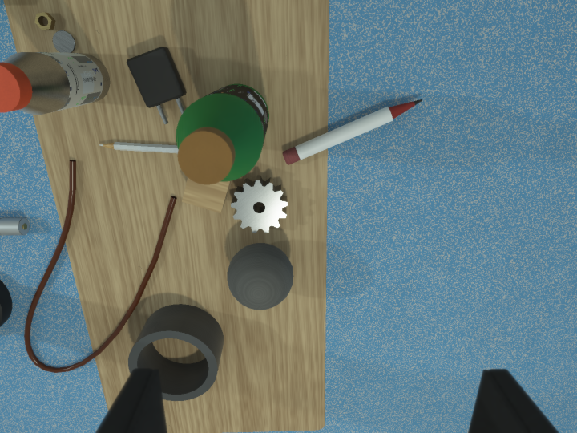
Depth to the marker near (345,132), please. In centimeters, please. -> 37.2 cm
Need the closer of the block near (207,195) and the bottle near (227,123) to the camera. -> The bottle
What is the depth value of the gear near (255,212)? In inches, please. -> 15.6 in
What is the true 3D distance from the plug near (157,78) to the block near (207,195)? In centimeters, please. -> 11.0 cm
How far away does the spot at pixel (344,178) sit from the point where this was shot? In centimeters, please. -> 40.3 cm
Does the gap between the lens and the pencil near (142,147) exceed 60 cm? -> Nope
